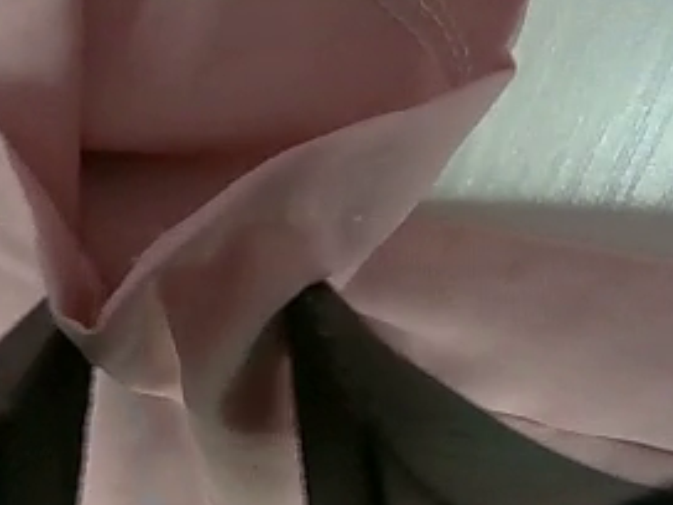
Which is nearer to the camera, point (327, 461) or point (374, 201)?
point (327, 461)

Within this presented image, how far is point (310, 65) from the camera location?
0.464ft

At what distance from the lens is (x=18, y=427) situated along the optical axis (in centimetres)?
8.8

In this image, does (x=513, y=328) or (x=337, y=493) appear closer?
(x=337, y=493)

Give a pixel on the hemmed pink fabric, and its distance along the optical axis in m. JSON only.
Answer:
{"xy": [134, 18], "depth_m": 0.139}

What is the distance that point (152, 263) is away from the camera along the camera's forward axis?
0.126m

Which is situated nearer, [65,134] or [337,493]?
[337,493]

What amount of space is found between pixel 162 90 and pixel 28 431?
0.212 ft

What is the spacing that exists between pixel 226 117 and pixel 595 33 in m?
0.055

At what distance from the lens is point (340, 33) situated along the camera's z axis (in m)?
0.140

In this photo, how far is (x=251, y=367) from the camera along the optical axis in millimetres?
139

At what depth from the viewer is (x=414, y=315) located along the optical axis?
0.151 meters

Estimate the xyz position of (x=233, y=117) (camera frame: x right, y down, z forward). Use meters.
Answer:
(-0.015, -0.020, 0.143)

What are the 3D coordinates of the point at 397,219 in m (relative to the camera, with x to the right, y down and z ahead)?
(0.009, -0.005, 0.146)

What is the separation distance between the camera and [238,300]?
13.4 cm

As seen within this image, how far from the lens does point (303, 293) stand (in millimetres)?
135

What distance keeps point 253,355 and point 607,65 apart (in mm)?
67

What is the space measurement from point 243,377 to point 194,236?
0.078 feet
